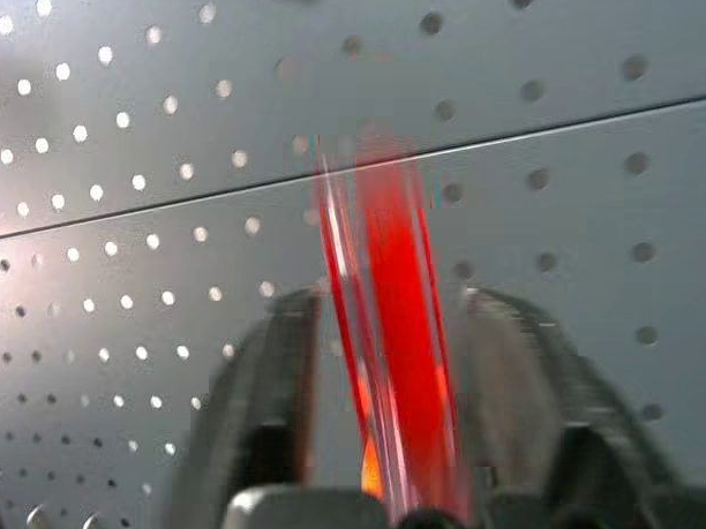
depth to the surface at (630, 93) (cm): 13
line length the surface at (72, 73) to the surface at (175, 136) (cm): 6
estimated depth of the surface at (282, 103) (cm): 17
